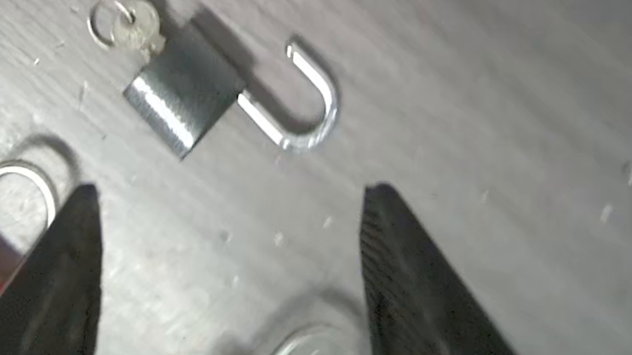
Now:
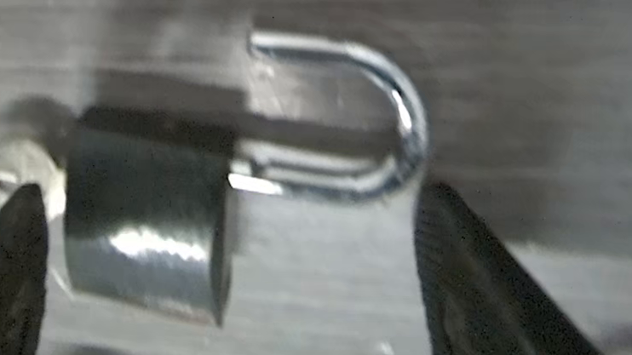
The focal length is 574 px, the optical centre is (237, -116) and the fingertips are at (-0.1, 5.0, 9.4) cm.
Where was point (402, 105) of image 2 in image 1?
[325, 121]
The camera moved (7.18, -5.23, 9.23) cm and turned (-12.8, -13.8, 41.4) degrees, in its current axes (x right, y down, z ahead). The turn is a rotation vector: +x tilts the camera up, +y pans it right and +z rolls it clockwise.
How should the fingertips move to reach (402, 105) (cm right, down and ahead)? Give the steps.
Match in image 1: (325, 121)
Lens distortion: small
Without the rotation = (325, 121) rotated by (12.8, 13.8, -41.4) degrees = (556, -163)
Shift in y = -163 - 105 = -268 px
Pixels from centre = -163 - (-116) = -47 px
Depth = (focal length · move down - pixels from centre · move ahead) / shift = (574 · (-5.23) - (-47) · 9.23) / (-268) = (-3002.02 - (-433.81)) / (-268) = -2568.21 / (-268) = 9.6 cm
Right of the camera ≈ 2.8 cm
Down from the camera ≈ 3.5 cm
From the fingertips = (right, down, depth) - fingertips = (2.8, 3.5, 9.6) - (-0.1, 5.0, 9.4) = (2.9, -1.5, 0.2) cm
Would the fingertips close on that exact spot? maybe
